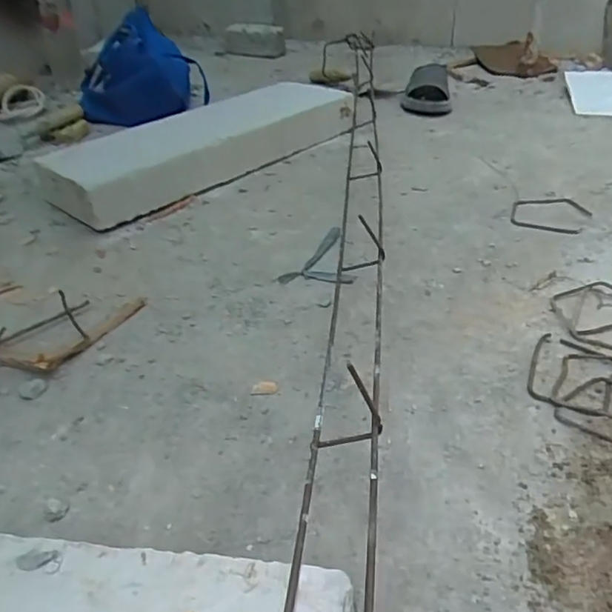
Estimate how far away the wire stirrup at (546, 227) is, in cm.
86.7
